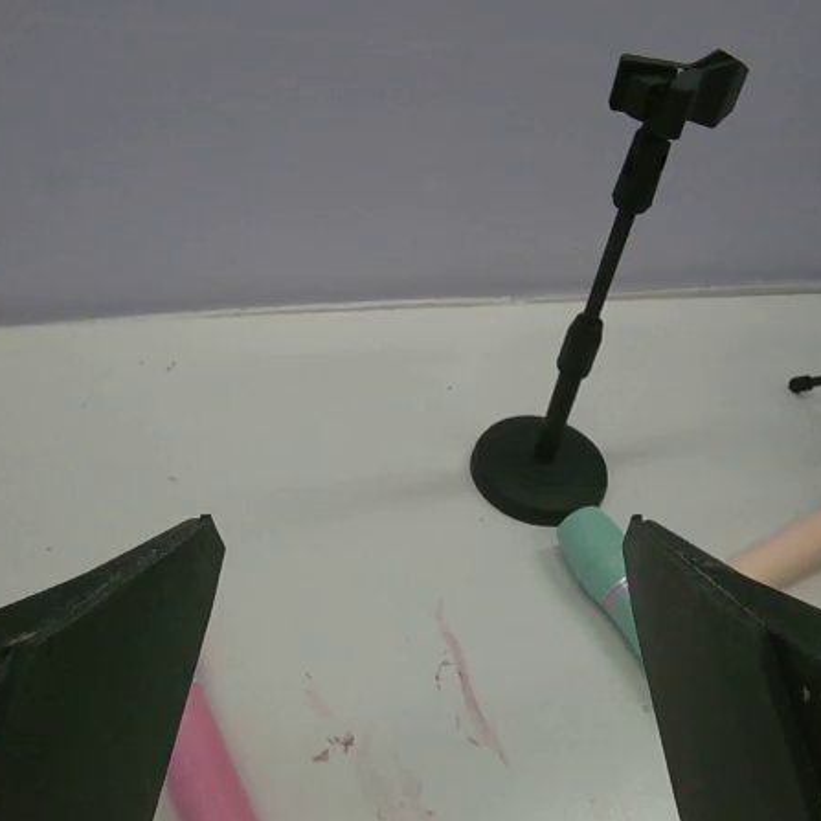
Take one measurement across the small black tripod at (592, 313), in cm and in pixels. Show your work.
Actual size ≈ 31.3 cm
Endpoints: (522, 520), (677, 63)
Size in the image = sqrt((677 - 522)^2 + (520 - 63)^2) = 483 px
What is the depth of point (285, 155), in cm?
60.3
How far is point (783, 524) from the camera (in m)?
0.579
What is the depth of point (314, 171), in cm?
62.1
